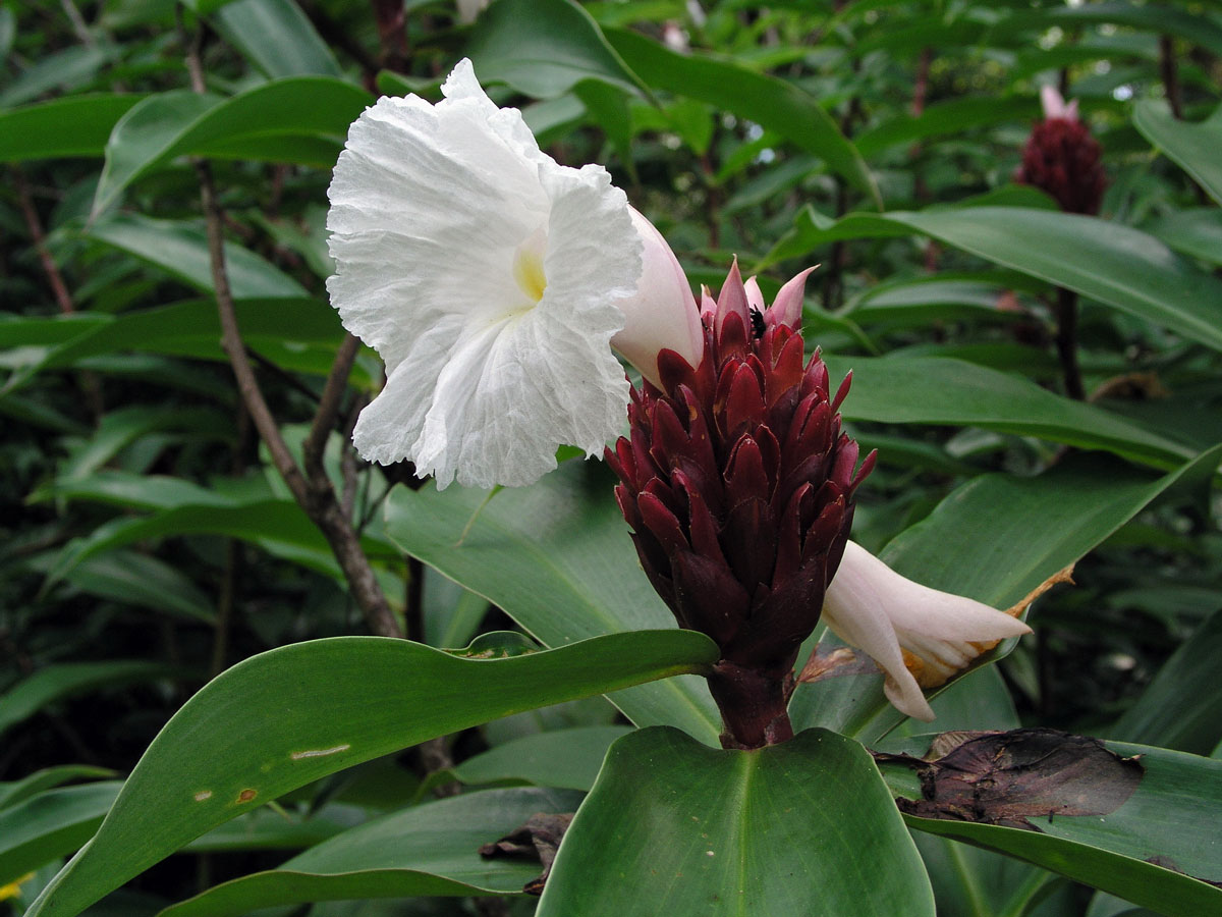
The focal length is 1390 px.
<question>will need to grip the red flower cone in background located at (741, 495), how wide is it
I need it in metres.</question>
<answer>0.054 metres</answer>
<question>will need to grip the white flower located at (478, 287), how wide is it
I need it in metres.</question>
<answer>0.069 metres</answer>
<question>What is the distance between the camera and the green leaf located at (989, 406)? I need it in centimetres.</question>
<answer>41.6 centimetres</answer>
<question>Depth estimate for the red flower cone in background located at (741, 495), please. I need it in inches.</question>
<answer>12.3 inches</answer>
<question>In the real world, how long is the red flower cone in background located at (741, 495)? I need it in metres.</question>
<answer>0.109 metres</answer>
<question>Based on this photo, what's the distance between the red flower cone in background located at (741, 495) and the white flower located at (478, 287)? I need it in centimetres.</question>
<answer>7.8 centimetres</answer>
